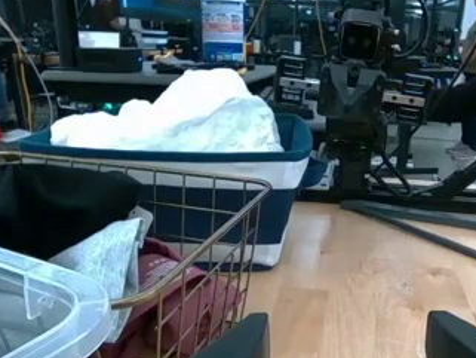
To grasp the black cloth seen at (27, 208), the jaws have to slide left.
To grasp the maroon cloth seen at (193, 326), the jaws have to slide left.
The gripper's remaining advance to be level with the black cloth seen at (27, 208) is 23 cm.
For the fingertips to be even with the maroon cloth seen at (193, 326), the arm must advance 21 cm.
